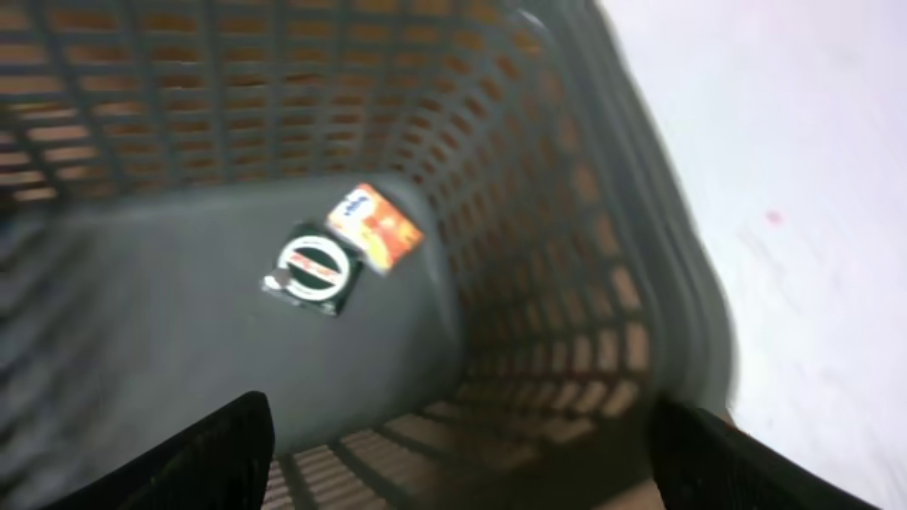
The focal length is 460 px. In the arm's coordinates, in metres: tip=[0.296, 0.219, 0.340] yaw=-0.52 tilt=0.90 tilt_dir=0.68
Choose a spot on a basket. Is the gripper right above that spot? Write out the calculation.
Basket: at (680, 284)
Spot straight below the gripper: (291, 424)
Gap right in the picture ~ 0.159 m
Gap up in the picture ~ 0.069 m
Picture right, in the arm's axes = (cos(yaw), sin(yaw)) = (cos(-0.52), sin(-0.52)) = (0.868, -0.497)
Picture up, in the arm's axes = (-sin(yaw), cos(yaw)) = (0.497, 0.868)
Move = gap right * picture right + gap up * picture up = 0.159 * (0.868, -0.497) + 0.069 * (0.497, 0.868) = (0.172, -0.019) m
Goal = tip + move = (0.296, 0.219) + (0.172, -0.019) = (0.468, 0.200) m
Distance to move = sqrt(0.172**2 + (-0.019)**2) = 0.173 m
Lined up (within 0.02 m)? 0.173 >= 0.02, so no
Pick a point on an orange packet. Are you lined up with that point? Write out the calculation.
Orange packet: at (377, 227)
Spot straight below the gripper: (291, 424)
Gap right in the picture ~ 0.053 m
Gap up in the picture ~ 0.175 m
Picture right, in the arm's axes = (cos(yaw), sin(yaw)) = (cos(-0.52), sin(-0.52)) = (0.868, -0.497)
Picture up, in the arm's axes = (-sin(yaw), cos(yaw)) = (0.497, 0.868)
Move = gap right * picture right + gap up * picture up = 0.053 * (0.868, -0.497) + 0.175 * (0.497, 0.868) = (0.133, 0.126) m
Goal = tip + move = (0.296, 0.219) + (0.133, 0.126) = (0.429, 0.345) m
Distance to move = sqrt(0.133**2 + 0.126**2) = 0.183 m
Lined up (within 0.02 m)? 0.183 >= 0.02, so no
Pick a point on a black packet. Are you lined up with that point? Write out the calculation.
Black packet: at (313, 269)
Spot straight below the gripper: (291, 424)
Gap right in the picture ~ 0.002 m
Gap up in the picture ~ 0.128 m
Picture right, in the arm's axes = (cos(yaw), sin(yaw)) = (cos(-0.52), sin(-0.52)) = (0.868, -0.497)
Picture up, in the arm's axes = (-sin(yaw), cos(yaw)) = (0.497, 0.868)
Move = gap right * picture right + gap up * picture up = 0.002 * (0.868, -0.497) + 0.128 * (0.497, 0.868) = (0.065, 0.110) m
Goal = tip + move = (0.296, 0.219) + (0.065, 0.110) = (0.361, 0.329) m
Distance to move = sqrt(0.065**2 + 0.110**2) = 0.128 m
Lined up (within 0.02 m)? 0.128 >= 0.02, so no
